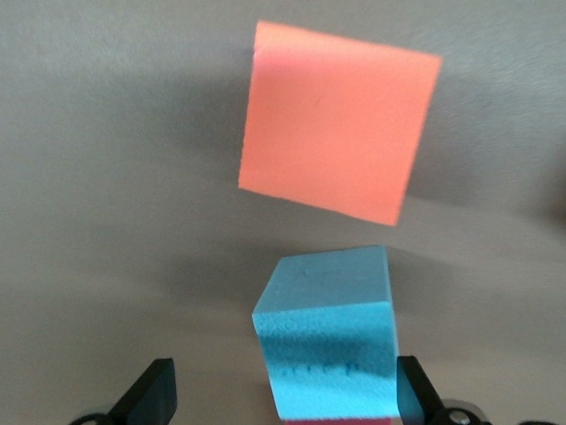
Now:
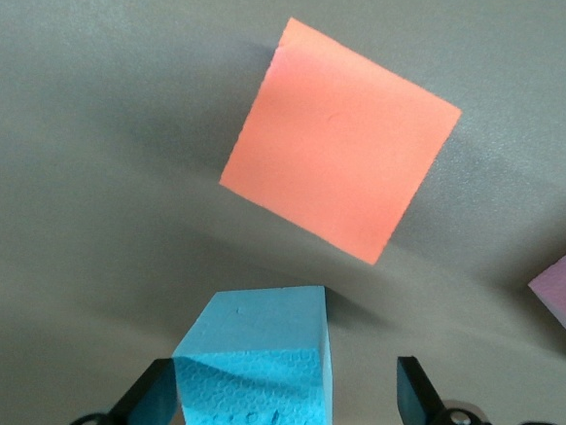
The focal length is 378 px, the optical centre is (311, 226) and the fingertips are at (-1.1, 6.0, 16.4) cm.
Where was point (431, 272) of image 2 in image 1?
[468, 218]
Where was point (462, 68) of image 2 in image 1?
[448, 7]
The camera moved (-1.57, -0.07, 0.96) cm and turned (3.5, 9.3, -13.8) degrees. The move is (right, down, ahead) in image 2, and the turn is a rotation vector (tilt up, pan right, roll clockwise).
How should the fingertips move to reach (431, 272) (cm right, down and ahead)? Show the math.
Same point in image 1: (468, 218)
Lens distortion: small
Without the rotation = (468, 218) rotated by (-3.5, -9.3, 13.8) degrees = (396, 270)
Shift in x = 396 - 431 = -35 px
Pixels from centre = 396 - 311 = 85 px
Depth = (focal length * move right - pixels from centre * move ahead) / shift = (378 * (-1.57) - 85 * 0.96) / (-35) = (-593.46 - 81.6) / (-35) = -675.06 / (-35) = 19.3 cm
Right of the camera = (x - centre x) * depth / focal length = (431 - 311) * 19.3 / 378 = 6.1 cm
Down from the camera = (y - centre y) * depth / focal length = (272 - 226) * 19.3 / 378 = 2.3 cm
From the fingertips = (right, down, depth) - fingertips = (6.1, 2.3, 19.3) - (-1.1, 6.0, 16.4) = (7.2, -3.7, 2.9) cm
Between the fingers? no
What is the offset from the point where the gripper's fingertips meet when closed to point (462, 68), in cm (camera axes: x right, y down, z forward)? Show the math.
Same point in image 1: (448, 7)
Lens distortion: small
Without the rotation = (448, 7) rotated by (-3.5, -9.3, 13.8) degrees = (420, 75)
Shift in x = 420 - 462 = -42 px
Pixels from centre = 420 - 311 = 109 px
Depth = (focal length * move right - pixels from centre * move ahead) / shift = (378 * (-1.57) - 109 * 0.96) / (-42) = (-593.46 - 104.64) / (-42) = -698.1 / (-42) = 16.6 cm
Right of the camera = (x - centre x) * depth / focal length = (462 - 311) * 16.6 / 378 = 6.6 cm
Down from the camera = (y - centre y) * depth / focal length = (68 - 226) * 16.6 / 378 = -6.9 cm
From the fingertips = (right, down, depth) - fingertips = (6.6, -6.9, 16.6) - (-1.1, 6.0, 16.4) = (7.7, -12.9, 0.2) cm
Between the fingers? no
